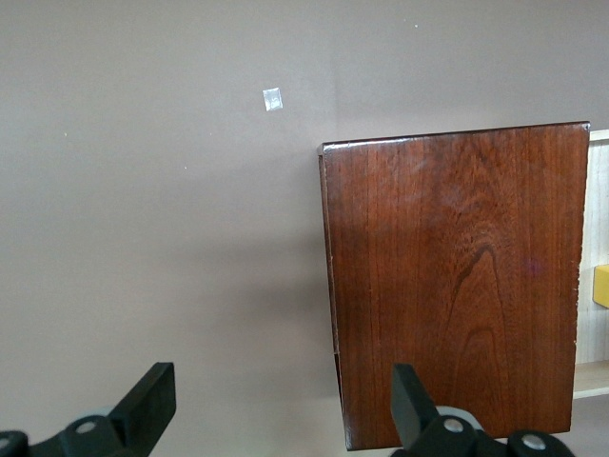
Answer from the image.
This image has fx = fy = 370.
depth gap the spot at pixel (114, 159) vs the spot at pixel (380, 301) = 18 cm.
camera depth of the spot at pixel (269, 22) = 52 cm.
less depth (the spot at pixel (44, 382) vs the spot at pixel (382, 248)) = The spot at pixel (382, 248).
